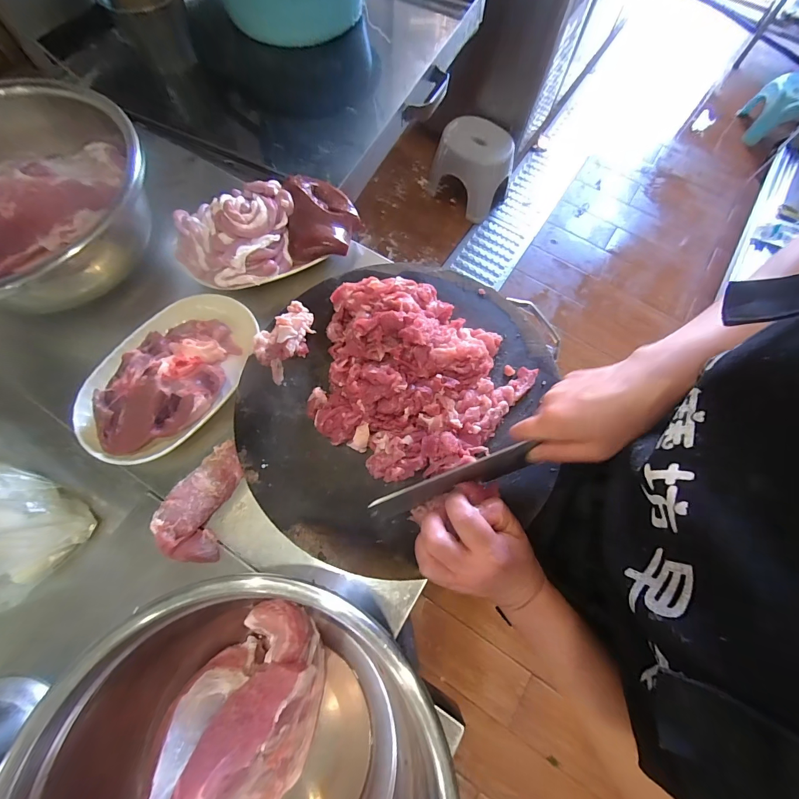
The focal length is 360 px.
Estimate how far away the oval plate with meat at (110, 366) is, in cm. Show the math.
Endpoints: (88, 454), (241, 303)
Actual size ~ 24.6 cm
Size in the image = sqrt((241 - 88)**2 + (454 - 303)**2) = 215 px
Depth = focal length * actual size / size in the image = 360 * 24.6 / 215 = 41.2 cm
